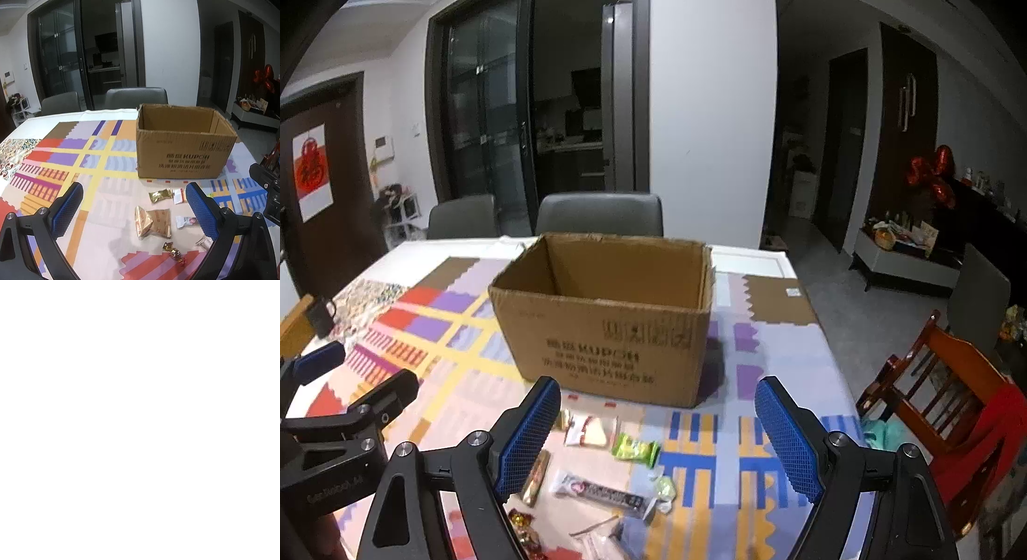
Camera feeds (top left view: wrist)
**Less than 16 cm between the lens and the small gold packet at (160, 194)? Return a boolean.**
False

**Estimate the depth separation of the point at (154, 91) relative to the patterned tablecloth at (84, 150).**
Approximately 27.6 cm.

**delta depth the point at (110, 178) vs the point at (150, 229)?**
Approximately 13.7 cm.

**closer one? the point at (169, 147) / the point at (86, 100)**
The point at (169, 147).

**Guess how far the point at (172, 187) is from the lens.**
Approximately 32.0 cm.

